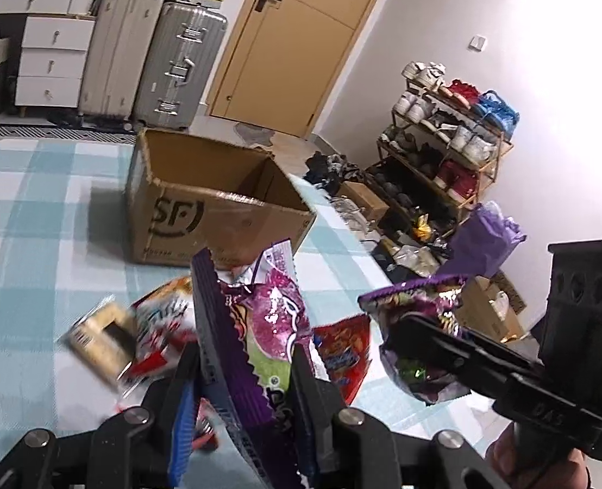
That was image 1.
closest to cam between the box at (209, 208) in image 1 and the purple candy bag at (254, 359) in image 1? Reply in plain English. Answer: It looks like the purple candy bag is nearer.
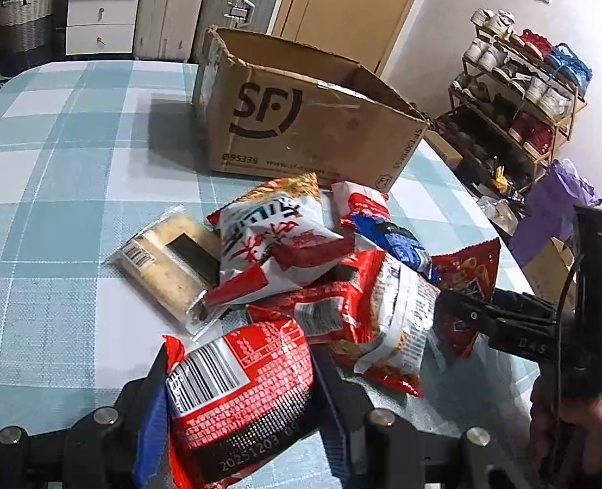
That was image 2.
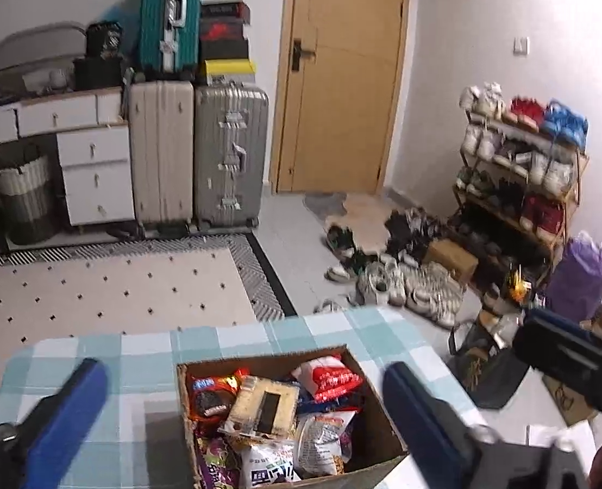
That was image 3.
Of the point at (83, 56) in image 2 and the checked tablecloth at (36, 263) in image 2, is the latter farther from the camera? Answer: No
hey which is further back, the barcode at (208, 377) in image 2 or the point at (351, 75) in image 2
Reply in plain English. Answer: The point at (351, 75) in image 2 is deeper.
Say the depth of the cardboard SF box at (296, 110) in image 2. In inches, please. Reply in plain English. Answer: Roughly 10.2 inches from the viewpoint.
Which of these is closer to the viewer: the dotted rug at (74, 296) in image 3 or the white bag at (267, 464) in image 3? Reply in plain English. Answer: The white bag.
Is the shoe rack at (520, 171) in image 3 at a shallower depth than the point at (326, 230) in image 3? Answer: Yes
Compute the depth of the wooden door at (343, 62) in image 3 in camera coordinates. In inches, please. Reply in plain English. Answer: 80.3 inches, roughly.
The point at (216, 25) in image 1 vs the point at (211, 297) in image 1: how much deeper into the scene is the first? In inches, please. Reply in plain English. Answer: About 50.7 inches further away.
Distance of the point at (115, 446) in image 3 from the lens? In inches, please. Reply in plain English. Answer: Roughly 11.7 inches from the viewpoint.
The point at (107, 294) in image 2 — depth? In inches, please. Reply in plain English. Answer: Roughly 7.1 inches.
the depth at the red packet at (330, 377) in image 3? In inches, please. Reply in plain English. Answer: It's roughly 12.8 inches from the lens.
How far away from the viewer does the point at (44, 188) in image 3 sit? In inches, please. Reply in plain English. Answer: Its depth is about 51.4 inches.
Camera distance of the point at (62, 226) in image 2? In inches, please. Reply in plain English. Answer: Estimated at 7.7 inches.
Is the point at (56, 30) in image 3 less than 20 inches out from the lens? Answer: No
